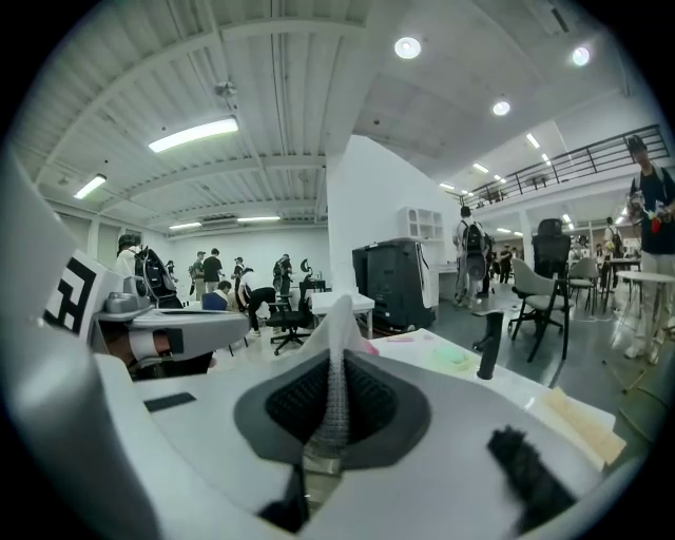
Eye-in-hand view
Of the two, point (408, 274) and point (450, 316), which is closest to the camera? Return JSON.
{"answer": "point (408, 274)"}
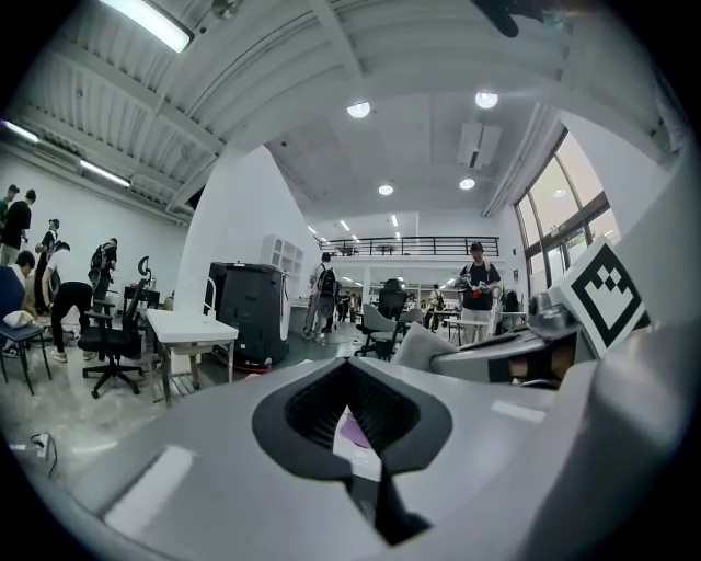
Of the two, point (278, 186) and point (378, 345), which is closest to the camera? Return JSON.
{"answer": "point (378, 345)"}
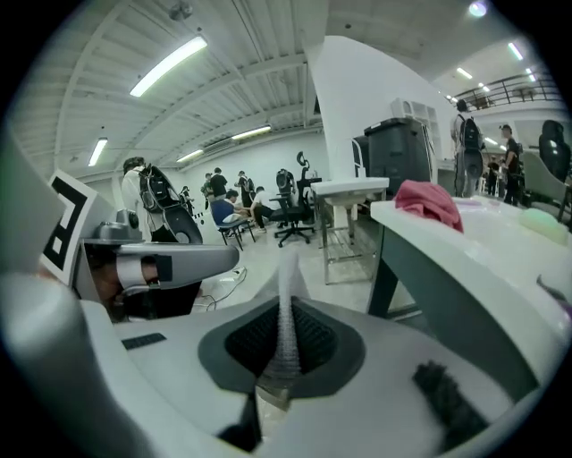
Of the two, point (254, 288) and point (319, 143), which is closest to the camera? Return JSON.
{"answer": "point (254, 288)"}
